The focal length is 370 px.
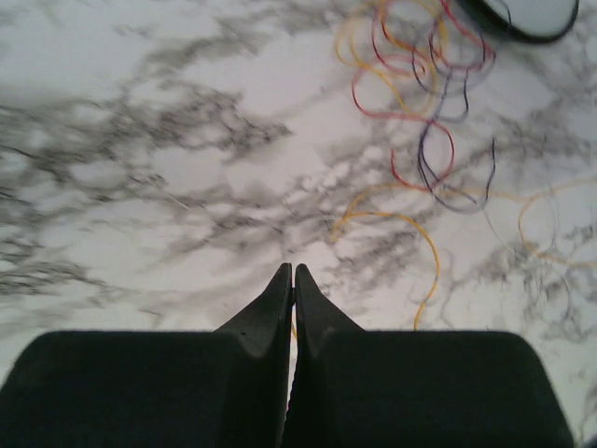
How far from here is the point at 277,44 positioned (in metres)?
0.344

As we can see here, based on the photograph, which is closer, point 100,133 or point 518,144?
point 100,133

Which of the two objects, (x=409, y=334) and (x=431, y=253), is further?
(x=431, y=253)

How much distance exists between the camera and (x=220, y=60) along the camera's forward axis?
0.324 meters

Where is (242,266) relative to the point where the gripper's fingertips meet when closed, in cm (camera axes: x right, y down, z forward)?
(-4.0, 1.6, 15.1)

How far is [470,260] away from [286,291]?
32.1cm

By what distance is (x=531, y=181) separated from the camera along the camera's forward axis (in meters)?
0.423

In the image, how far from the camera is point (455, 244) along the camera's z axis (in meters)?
0.374

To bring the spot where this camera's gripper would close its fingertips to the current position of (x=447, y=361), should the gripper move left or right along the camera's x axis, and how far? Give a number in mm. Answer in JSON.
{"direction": "right", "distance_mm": 20}

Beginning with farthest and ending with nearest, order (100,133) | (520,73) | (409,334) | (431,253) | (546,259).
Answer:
(520,73), (546,259), (431,253), (100,133), (409,334)

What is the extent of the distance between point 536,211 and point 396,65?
0.759 ft

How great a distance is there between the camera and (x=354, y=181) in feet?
1.140

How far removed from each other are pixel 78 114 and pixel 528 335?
0.474 meters

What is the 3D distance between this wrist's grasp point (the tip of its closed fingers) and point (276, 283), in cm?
2.5

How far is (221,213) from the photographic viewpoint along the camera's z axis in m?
0.303

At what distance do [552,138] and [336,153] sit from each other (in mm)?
298

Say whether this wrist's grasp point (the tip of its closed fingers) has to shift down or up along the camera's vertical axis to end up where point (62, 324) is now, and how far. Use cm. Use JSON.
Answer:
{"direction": "down", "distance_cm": 5.2}

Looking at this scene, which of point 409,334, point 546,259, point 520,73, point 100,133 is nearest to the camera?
point 409,334

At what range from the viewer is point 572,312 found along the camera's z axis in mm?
411

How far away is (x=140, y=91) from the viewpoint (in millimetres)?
297

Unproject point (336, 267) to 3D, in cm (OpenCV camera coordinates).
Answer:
(3.4, 3.8, 32.8)

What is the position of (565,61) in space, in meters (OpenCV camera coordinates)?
(0.353, -0.217, 0.477)

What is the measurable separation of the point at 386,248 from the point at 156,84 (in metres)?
0.250

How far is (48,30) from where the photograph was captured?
282 mm

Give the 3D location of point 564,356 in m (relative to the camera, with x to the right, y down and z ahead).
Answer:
(0.293, 0.144, 0.397)

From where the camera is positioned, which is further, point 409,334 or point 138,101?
point 138,101

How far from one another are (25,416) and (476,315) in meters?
0.402
